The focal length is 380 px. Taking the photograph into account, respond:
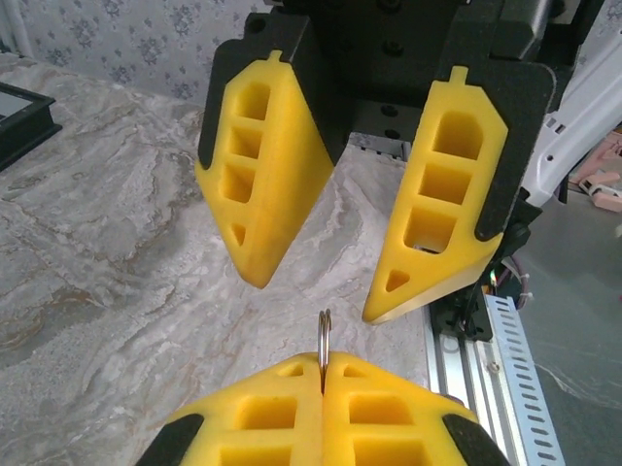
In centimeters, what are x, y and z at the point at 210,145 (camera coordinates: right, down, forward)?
(-3.1, -2.6, 11.2)

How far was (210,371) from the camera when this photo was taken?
1.104 ft

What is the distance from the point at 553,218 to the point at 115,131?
70.3 centimetres

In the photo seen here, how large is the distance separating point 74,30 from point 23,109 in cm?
28.6

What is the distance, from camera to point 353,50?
119 millimetres

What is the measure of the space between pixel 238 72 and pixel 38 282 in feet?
1.169

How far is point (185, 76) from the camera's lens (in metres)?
0.689

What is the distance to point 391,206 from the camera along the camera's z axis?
562mm

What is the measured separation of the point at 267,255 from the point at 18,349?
0.315 m

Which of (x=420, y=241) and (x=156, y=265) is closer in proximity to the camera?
(x=420, y=241)

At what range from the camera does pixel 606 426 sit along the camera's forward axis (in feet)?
1.273

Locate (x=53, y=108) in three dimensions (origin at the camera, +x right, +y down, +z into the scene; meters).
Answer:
(-0.376, -0.180, 0.542)

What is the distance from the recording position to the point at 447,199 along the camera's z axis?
99 mm

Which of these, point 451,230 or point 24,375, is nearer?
point 451,230

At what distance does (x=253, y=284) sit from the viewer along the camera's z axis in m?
0.114

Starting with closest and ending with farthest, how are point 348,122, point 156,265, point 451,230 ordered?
point 451,230, point 348,122, point 156,265

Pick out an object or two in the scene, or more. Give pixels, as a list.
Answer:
- thin steel split ring (324, 335)

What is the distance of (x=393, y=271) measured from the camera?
0.095m
